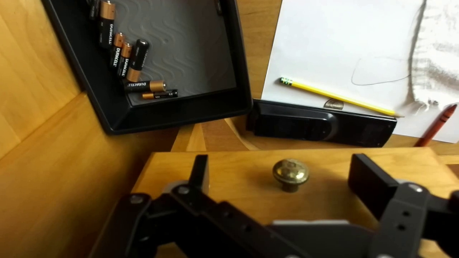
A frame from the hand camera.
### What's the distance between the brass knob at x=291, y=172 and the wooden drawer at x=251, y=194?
0.027 m.

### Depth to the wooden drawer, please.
0.158 m.

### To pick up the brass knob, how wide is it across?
0.018 m.

